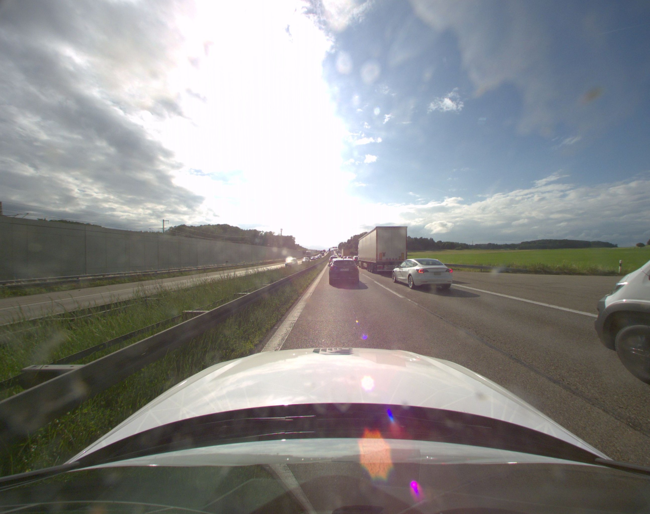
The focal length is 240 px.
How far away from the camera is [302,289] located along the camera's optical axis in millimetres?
11503

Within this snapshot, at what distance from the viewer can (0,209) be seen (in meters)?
43.1

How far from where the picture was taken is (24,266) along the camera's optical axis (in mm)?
19586

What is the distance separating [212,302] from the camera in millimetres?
4514

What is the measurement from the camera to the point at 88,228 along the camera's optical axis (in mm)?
24777

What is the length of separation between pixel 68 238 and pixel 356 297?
29.2 metres

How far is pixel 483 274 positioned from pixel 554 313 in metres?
14.3

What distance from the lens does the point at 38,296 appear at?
1423cm

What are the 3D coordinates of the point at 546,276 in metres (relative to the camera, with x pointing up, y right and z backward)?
(-1.45, 15.27, -17.13)

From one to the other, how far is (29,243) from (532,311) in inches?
1299

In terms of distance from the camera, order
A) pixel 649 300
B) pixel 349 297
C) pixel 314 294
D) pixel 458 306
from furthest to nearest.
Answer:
pixel 314 294 → pixel 349 297 → pixel 458 306 → pixel 649 300

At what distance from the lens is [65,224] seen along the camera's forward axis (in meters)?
22.7

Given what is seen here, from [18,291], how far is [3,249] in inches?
294

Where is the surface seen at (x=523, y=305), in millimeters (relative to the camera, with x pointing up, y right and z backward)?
(-1468, 5798, -7282)

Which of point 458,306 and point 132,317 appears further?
point 458,306

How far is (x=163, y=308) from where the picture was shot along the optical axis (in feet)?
13.4

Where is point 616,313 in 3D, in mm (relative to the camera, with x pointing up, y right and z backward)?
(-737, 3707, -3145)

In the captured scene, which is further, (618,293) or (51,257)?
(51,257)

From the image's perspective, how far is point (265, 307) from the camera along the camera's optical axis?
5842 millimetres

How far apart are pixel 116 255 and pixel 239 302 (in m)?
32.1

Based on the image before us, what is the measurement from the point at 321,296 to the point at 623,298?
302 inches

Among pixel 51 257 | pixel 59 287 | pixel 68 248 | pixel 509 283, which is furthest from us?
pixel 68 248

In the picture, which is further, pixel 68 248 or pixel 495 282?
pixel 68 248
